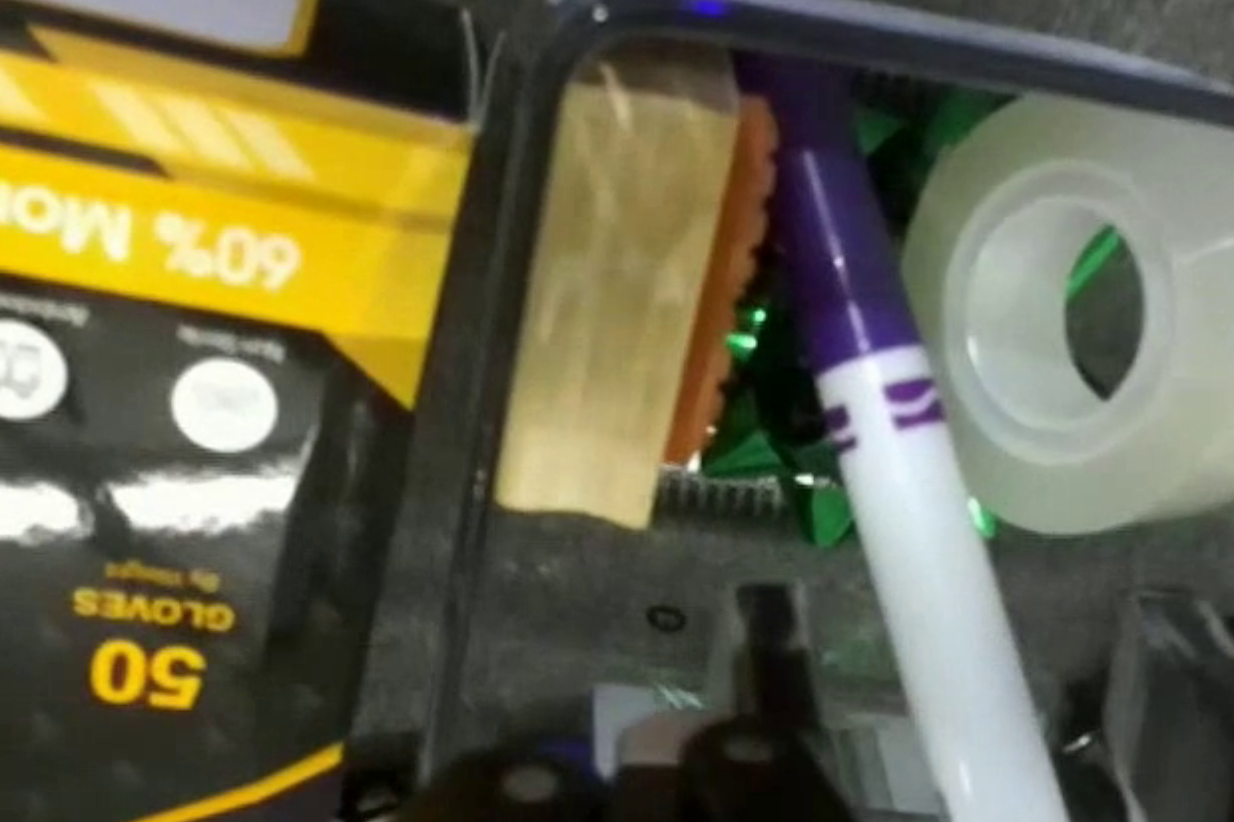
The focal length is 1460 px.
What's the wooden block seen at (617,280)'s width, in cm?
1.9 cm
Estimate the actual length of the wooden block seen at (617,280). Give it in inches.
2.1 in
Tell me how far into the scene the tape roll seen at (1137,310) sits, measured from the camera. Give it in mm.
178 mm
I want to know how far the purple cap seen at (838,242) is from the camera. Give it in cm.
18.3 cm
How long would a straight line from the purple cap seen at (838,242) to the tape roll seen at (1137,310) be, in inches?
1.5 in
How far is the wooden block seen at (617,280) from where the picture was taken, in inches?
6.4 in
